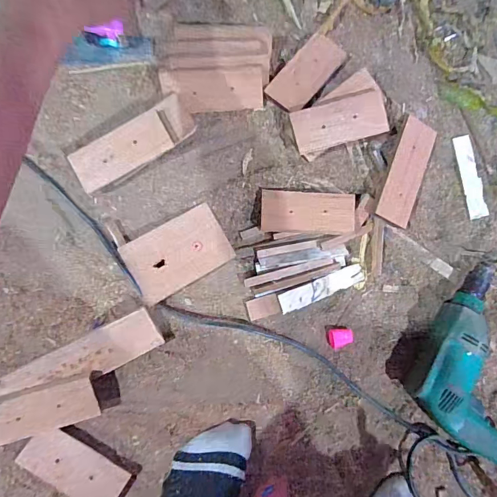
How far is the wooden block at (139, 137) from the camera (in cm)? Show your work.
Edges: (76, 178), (186, 111)
Actual size ≈ 16.1 cm
Apparent size = √((186 - 76)² + (178 - 111)²) = 129 px
Focal length ≈ 400 px
Depth = focal length × actual size / apparent size = 400 × 16.1 / 129 = 49.9 cm
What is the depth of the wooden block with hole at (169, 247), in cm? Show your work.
Edges: (133, 277), (222, 230)
Actual size ≈ 13.1 cm
Apparent size = √((222 - 133)² + (277 - 230)²) = 101 px
Depth = focal length × actual size / apparent size = 400 × 13.1 / 101 = 51.9 cm
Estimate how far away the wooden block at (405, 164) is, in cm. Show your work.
Edges: (423, 122), (389, 223)
Actual size ≈ 15.0 cm
Apparent size = √((423 - 389)² + (223 - 122)²) = 107 px
Depth = focal length × actual size / apparent size = 400 × 15.0 / 107 = 56.1 cm
